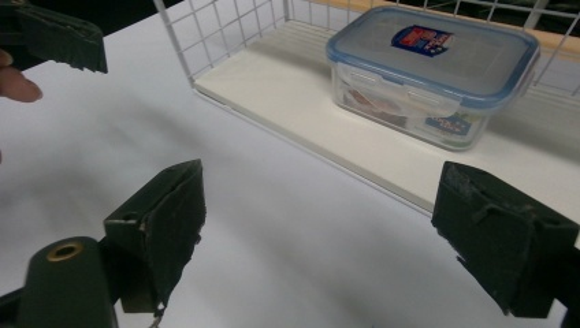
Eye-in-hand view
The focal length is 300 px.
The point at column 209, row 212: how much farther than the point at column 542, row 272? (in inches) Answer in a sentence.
From the camera, the point at column 209, row 212 is more distant than the point at column 542, row 272 by 5.7 inches.

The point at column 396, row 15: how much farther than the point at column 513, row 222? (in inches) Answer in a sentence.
From the camera, the point at column 396, row 15 is more distant than the point at column 513, row 222 by 6.6 inches.

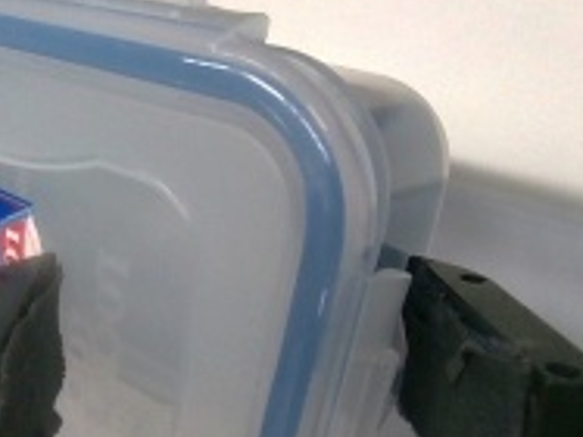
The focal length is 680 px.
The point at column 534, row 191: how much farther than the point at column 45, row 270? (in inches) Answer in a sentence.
From the camera, the point at column 534, row 191 is more distant than the point at column 45, row 270 by 2.8 inches.

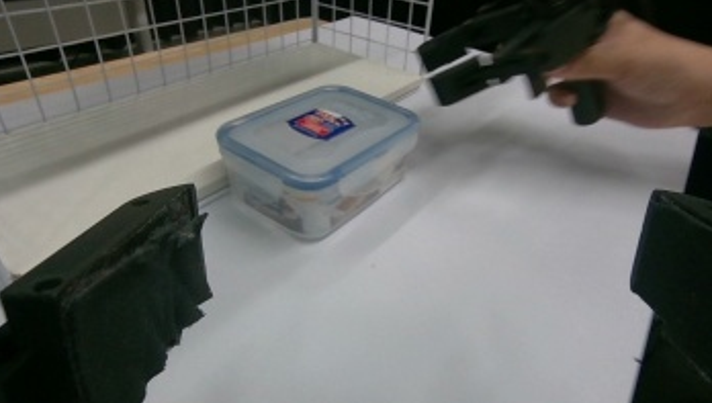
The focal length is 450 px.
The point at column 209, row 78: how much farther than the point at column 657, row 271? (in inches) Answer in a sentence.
From the camera, the point at column 209, row 78 is more distant than the point at column 657, row 271 by 13.8 inches.

